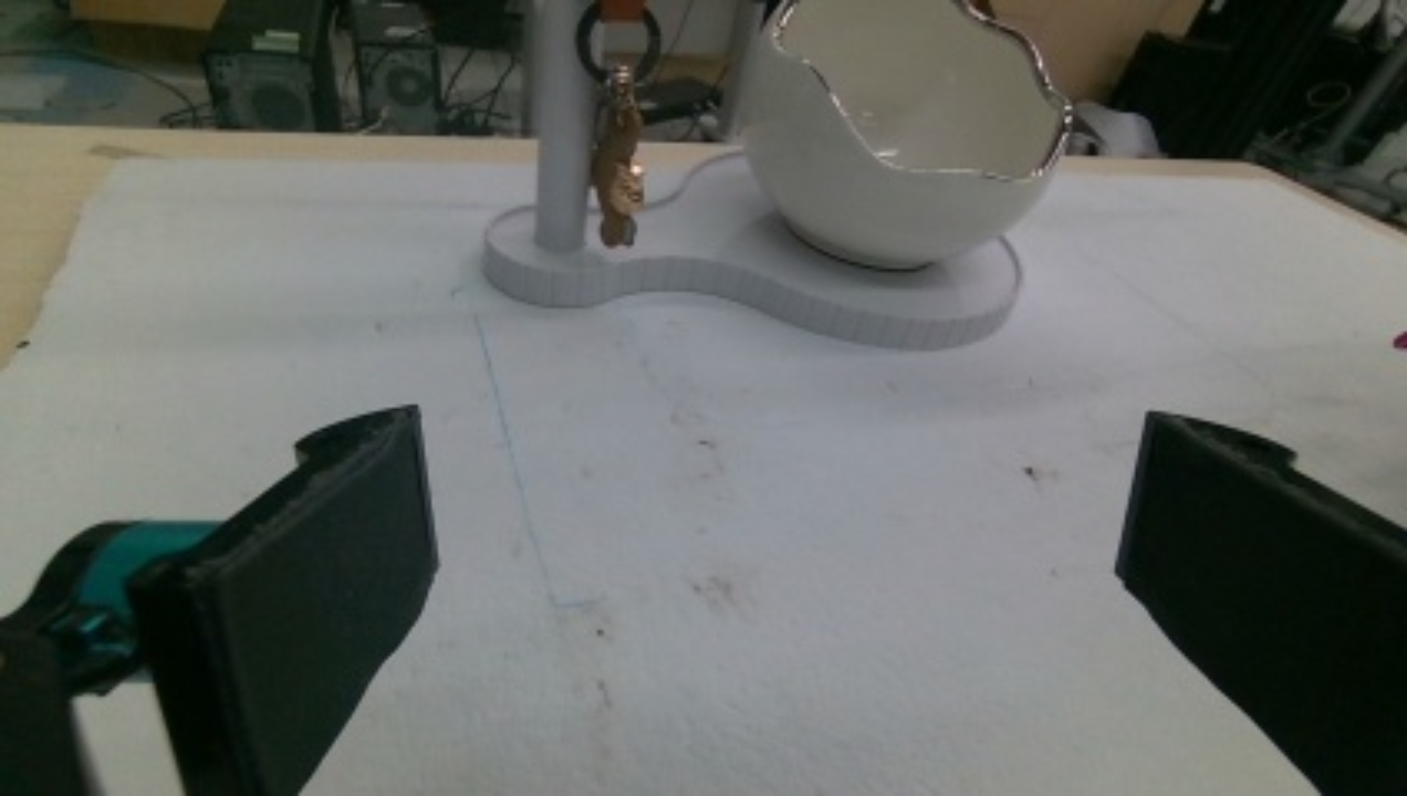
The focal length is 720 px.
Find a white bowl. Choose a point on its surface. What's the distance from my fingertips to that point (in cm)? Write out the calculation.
Where the fingertips would meet: at (765, 445), depth ≈ 11.4 cm
White bowl: at (907, 114), depth ≈ 34.9 cm
Ahead = object depth - fingertip depth = 34.9 - 11.4 = 23.5 cm
Right of the fingertips ≈ 8.9 cm
Down from the fingertips ≈ -14.5 cm
Distance = √(ahead² + right² + down²) = √(23.5² + 8.9² + (-14.5)²) = 29.0 cm
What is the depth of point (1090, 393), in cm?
29.4
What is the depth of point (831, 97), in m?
0.257
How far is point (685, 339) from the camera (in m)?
0.273
